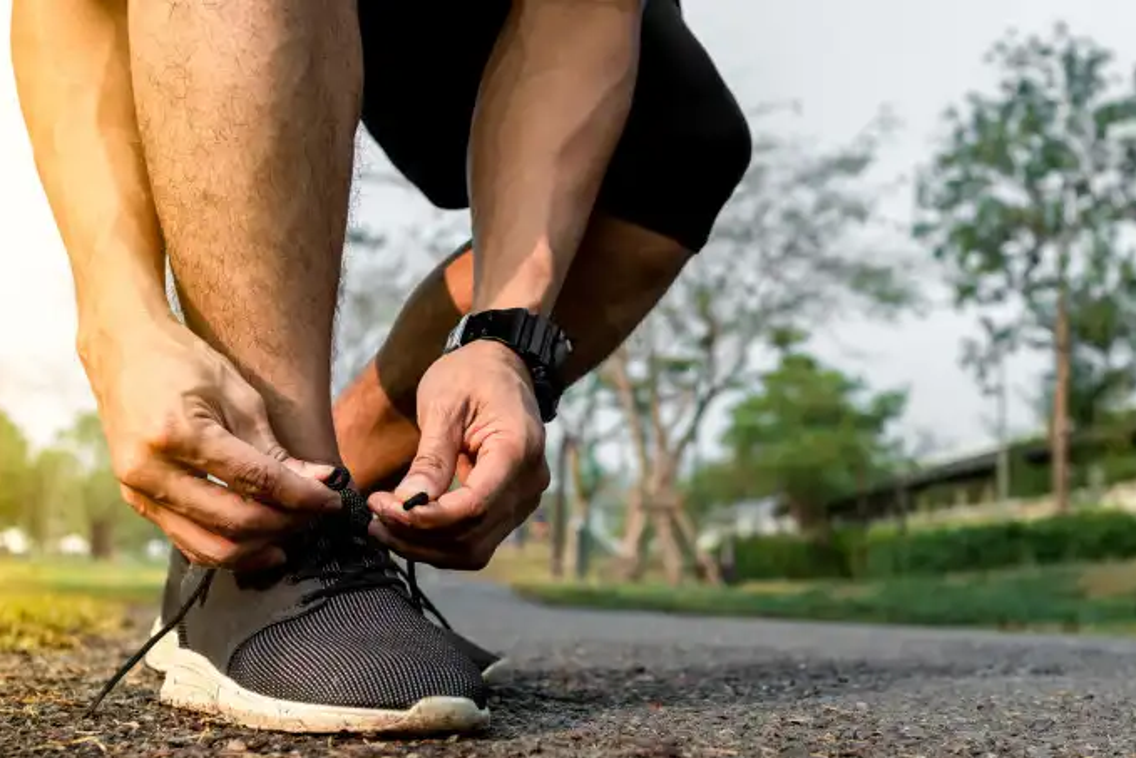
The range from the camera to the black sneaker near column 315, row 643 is 98.8 cm.
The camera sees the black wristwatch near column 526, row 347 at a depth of 110.7 cm.
